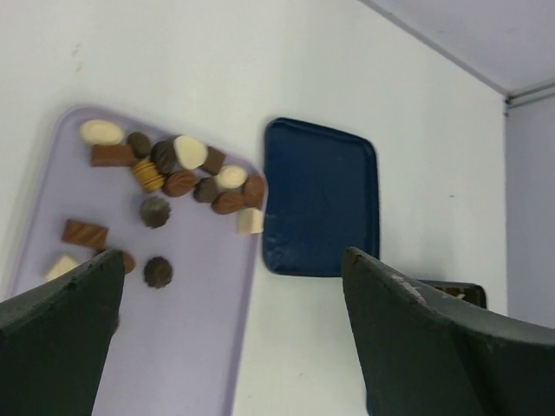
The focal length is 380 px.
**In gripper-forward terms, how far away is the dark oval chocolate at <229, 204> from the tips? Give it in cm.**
About 17 cm.

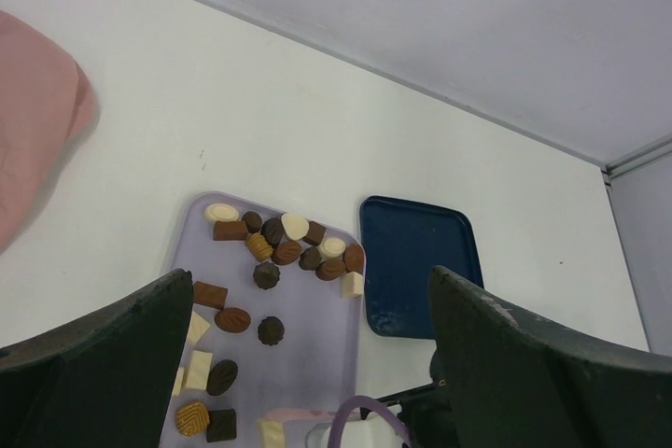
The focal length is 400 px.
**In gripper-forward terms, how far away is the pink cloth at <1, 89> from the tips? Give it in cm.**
About 25 cm.

